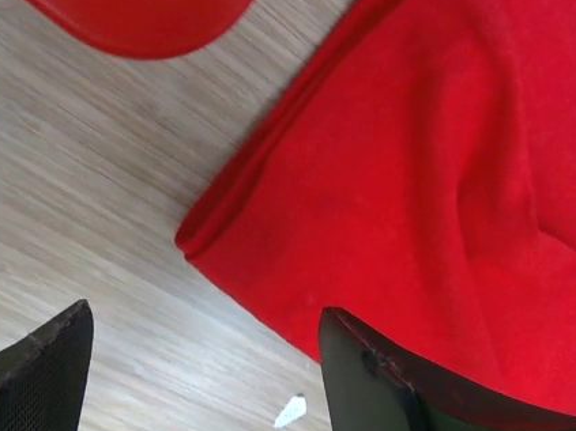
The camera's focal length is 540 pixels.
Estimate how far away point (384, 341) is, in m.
0.116
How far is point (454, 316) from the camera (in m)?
0.212
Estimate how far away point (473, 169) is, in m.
0.192
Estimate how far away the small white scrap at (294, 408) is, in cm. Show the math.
Physical size ≈ 1.6 cm
Edge pixels: (281, 427), (304, 397)
Size in the image = sqrt((304 - 281)^2 + (427 - 397)^2) = 38 px
Distance from the camera = focal length * physical size / size in the image = 540 * 1.6 / 38 = 22.7 cm
